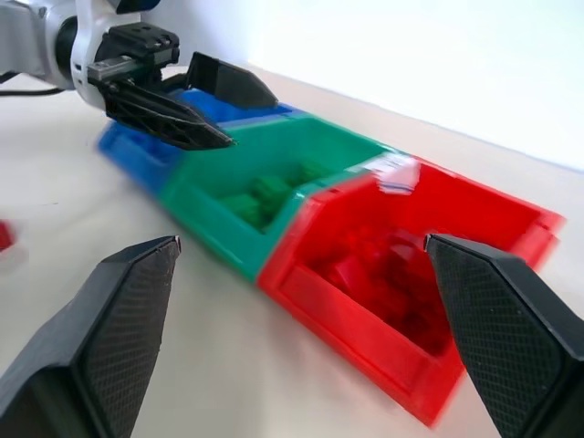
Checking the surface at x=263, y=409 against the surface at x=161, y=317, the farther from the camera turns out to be the surface at x=263, y=409.
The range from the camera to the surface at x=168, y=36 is 24.9cm.
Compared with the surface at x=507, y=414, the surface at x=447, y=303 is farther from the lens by 2.5cm.
